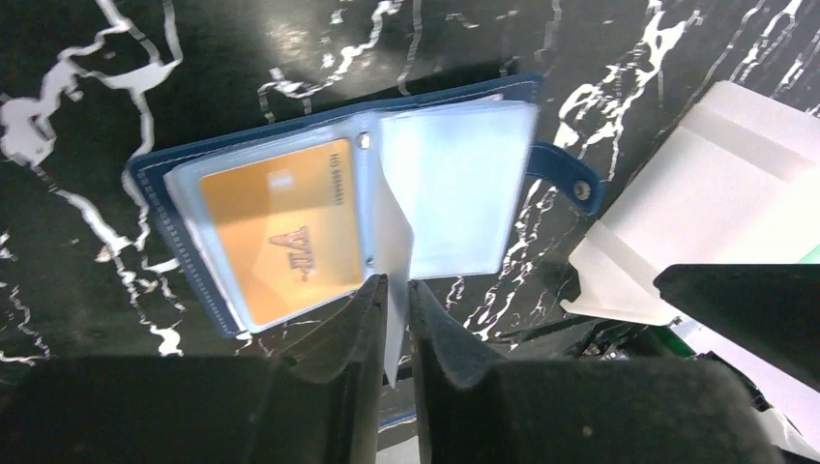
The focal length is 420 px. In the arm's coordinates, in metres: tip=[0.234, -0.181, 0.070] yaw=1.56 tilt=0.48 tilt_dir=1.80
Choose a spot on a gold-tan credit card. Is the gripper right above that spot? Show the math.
Gold-tan credit card: at (276, 237)
Going straight down, the gripper lands at: (351, 215)
Error right in the image ≈ -0.032 m
Error up in the image ≈ 0.001 m
Image right, in the arm's axes = (cos(yaw), sin(yaw)) = (cos(1.56), sin(1.56)) = (0.011, 1.000)
Image up, in the arm's axes = (-sin(yaw), cos(yaw)) = (-1.000, 0.011)
Move = error right × image right + error up × image up = -0.032 × (0.011, 1.000) + 0.001 × (-1.000, 0.011) = (-0.001, -0.032) m
New position = tip + move = (0.234, -0.181) + (-0.001, -0.032) = (0.233, -0.213) m
Length of the move = √((-0.001)² + (-0.032)²) = 0.032 m
Lined up (within 0.02 m)? 0.032 ≥ 0.02, so no
